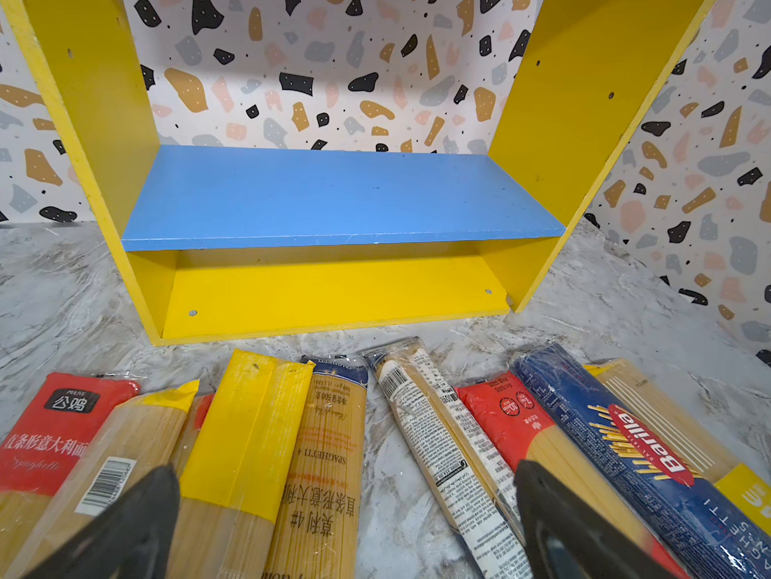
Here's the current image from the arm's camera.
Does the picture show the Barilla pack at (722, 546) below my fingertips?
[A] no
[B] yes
B
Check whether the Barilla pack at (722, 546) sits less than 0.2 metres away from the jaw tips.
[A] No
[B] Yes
A
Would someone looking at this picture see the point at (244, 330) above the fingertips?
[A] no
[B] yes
B
